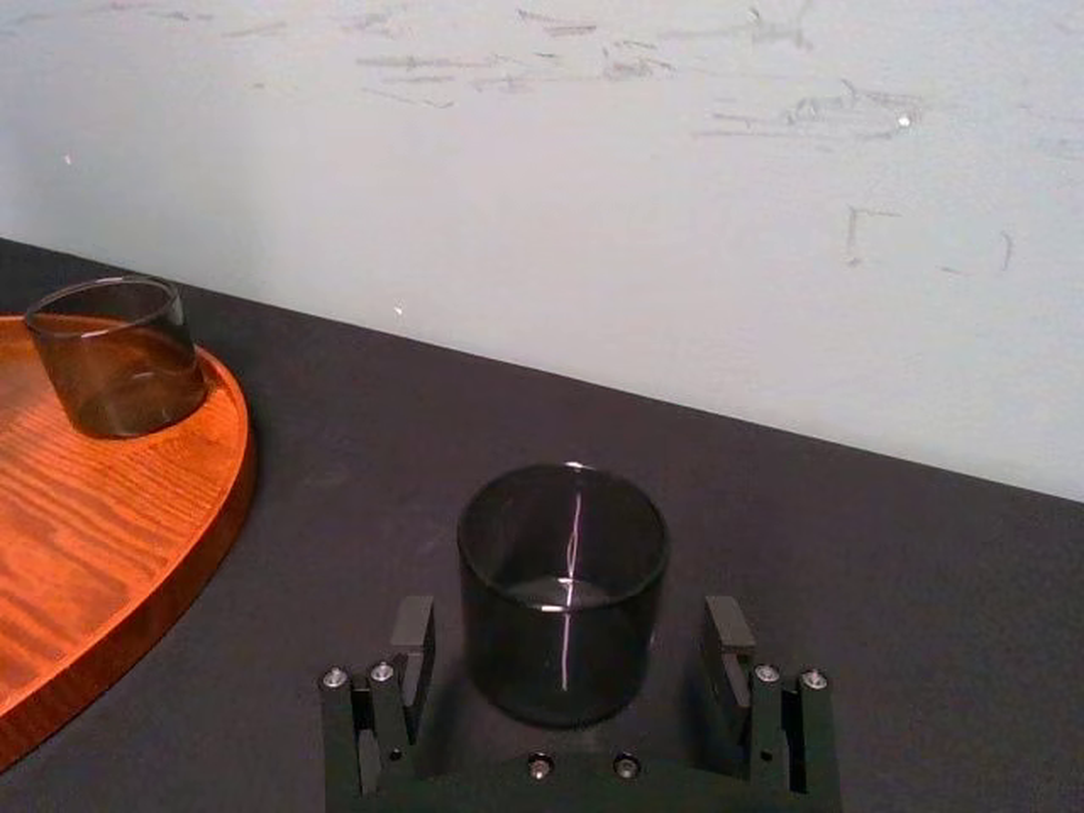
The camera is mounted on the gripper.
Operator: How wide should I open the fingers to get around the cup near column 563, row 542 in centimeters?
Robot: About 5.9 cm.
Operator: Measure the cup near column 563, row 542 for me, longest side. Answer in centimeters.
Robot: About 8.6 cm.
Operator: I'd like the distance from the camera to the cup near column 563, row 542. Answer in centimeters.
Robot: About 25.3 cm.
